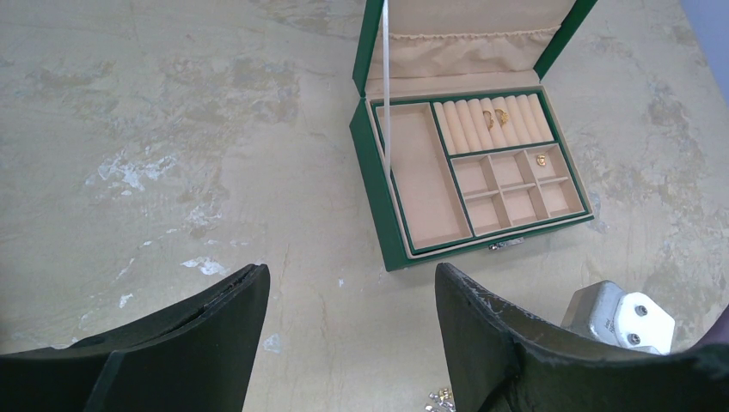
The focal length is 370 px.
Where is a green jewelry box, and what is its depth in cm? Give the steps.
Pixel: (481, 188)
Opposite edges: (352, 135), (562, 135)
Size in the image = 562 − 352 = 210 px
True size ≈ 24.0 cm
Distance from the camera = focal length × true size / size in the image = 370 × 24.0 / 210 = 42.3 cm
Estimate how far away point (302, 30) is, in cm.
44.2
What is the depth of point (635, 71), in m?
0.578
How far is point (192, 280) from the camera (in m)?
0.336
